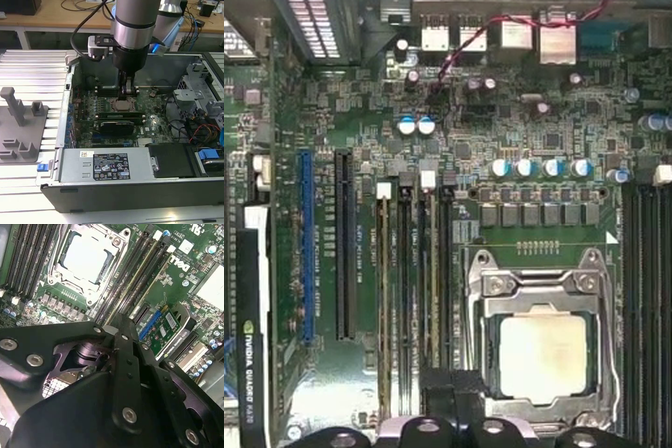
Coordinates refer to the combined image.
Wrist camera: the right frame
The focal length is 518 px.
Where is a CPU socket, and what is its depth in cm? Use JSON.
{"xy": [543, 349], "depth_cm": 25.2}
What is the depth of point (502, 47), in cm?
23.3
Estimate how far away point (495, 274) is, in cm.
25.5
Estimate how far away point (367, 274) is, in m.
0.253
